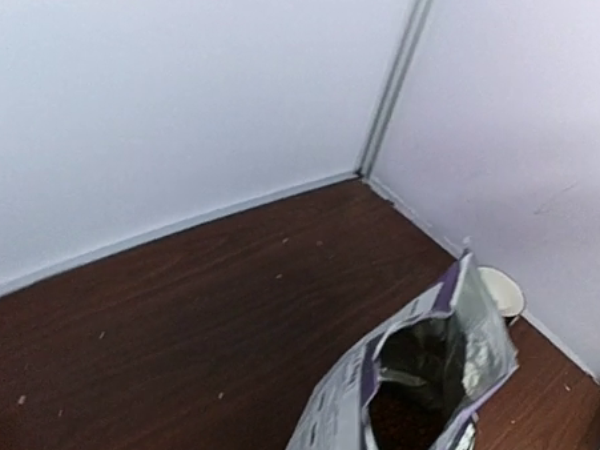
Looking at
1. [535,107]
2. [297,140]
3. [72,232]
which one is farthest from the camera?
[297,140]

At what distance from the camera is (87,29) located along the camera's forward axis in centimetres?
47.2

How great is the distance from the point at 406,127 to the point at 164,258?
1.808 ft

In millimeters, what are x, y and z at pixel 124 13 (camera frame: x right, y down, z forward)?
(-222, -261, 491)

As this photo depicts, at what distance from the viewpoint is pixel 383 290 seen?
2.319 ft

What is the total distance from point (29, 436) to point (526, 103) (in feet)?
2.858

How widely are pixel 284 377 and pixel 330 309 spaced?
0.467 feet

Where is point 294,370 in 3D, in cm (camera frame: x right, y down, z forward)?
(-0.9, 18.8, 56.1)

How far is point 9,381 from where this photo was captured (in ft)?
1.500

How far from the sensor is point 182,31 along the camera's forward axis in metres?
0.556

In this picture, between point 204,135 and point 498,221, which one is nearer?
point 204,135

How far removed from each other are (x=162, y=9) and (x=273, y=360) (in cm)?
47.6

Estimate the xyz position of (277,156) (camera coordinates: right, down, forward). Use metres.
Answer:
(-0.042, -0.126, 0.819)

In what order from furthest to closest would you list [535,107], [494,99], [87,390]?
1. [494,99]
2. [535,107]
3. [87,390]

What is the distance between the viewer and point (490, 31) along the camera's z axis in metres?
0.695

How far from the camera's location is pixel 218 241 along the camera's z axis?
0.723 metres

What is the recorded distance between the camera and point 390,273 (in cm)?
74.2

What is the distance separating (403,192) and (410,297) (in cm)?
31.6

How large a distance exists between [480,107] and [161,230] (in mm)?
600

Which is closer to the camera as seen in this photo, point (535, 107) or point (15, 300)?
point (15, 300)

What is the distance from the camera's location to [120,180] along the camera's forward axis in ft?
2.073

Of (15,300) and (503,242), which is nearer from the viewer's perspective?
(15,300)

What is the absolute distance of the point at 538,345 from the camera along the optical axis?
0.669 m
